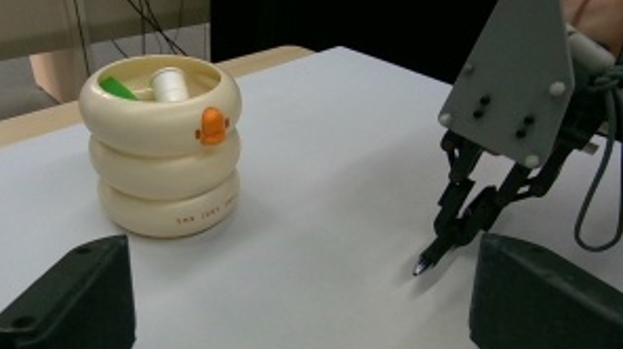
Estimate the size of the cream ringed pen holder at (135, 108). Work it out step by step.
Real span ~ 12.9 cm
Opposite edges: (159, 55), (159, 236)
Span in the image = 236 - 55 = 181 px
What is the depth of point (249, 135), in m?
0.449
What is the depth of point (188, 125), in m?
0.263
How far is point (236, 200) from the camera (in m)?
0.340
